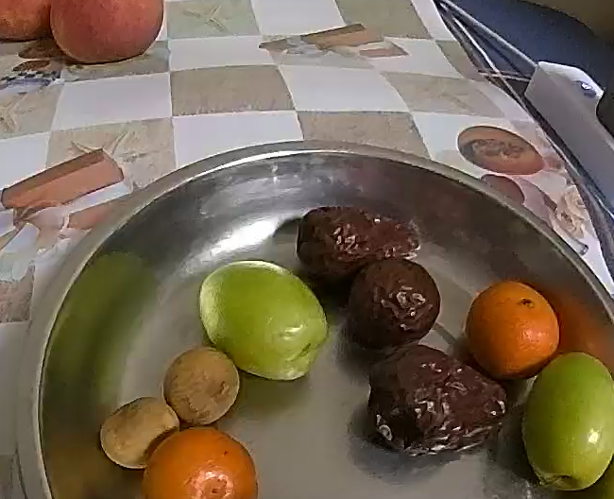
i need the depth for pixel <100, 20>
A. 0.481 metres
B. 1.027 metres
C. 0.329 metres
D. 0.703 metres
C
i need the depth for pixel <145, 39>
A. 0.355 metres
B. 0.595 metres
A
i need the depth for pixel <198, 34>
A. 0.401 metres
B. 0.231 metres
A
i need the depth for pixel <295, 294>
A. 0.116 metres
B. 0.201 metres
B
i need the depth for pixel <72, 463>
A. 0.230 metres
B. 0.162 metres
B
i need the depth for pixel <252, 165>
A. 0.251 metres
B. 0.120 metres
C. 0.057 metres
A
